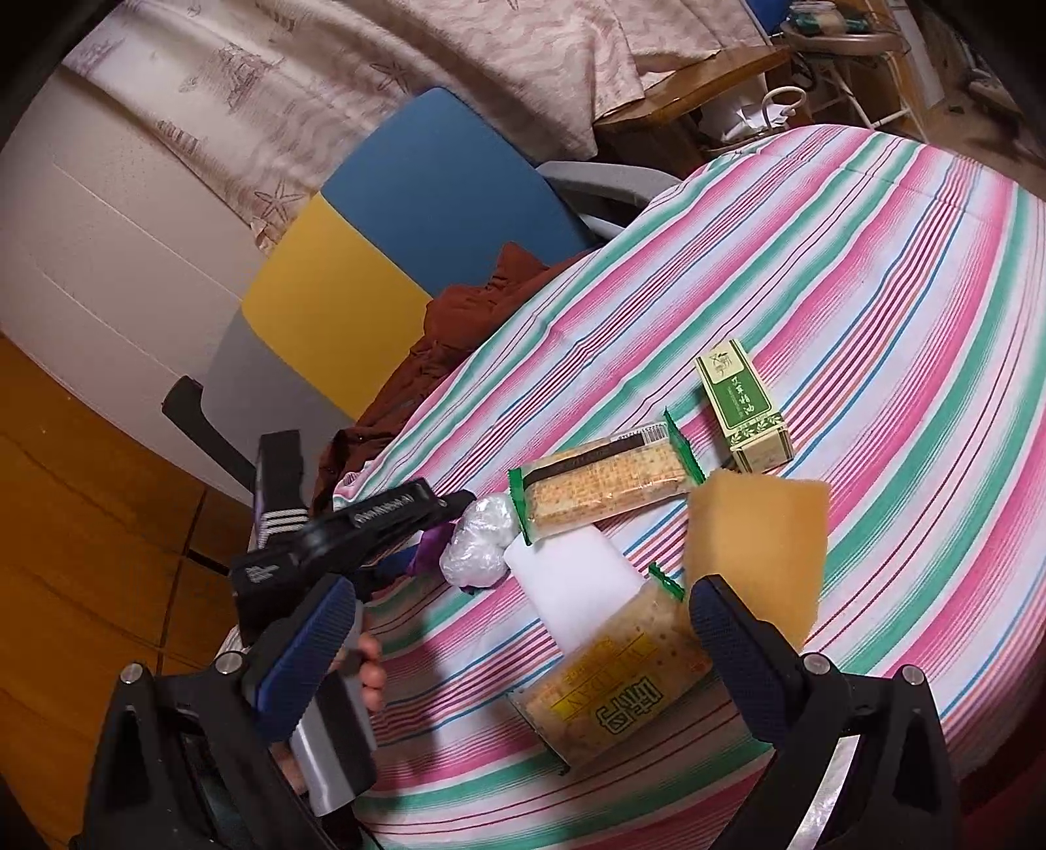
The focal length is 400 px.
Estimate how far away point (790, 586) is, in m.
0.122
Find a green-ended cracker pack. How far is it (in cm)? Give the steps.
Location: (608, 484)
Opposite edges: (516, 511), (691, 448)
Apparent size = √((691 - 516)² + (511 - 448)²) = 186 px
Physical size ≈ 10.5 cm
Distance from the camera = focal length · physical size / apparent size = 400 · 10.5 / 186 = 22.6 cm
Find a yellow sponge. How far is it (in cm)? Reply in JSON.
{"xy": [759, 543], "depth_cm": 12.9}
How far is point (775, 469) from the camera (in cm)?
17.8
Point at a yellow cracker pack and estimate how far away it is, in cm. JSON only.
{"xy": [615, 687], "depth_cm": 15.4}
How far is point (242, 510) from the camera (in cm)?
141.4
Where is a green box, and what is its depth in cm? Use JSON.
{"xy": [742, 406], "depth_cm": 17.5}
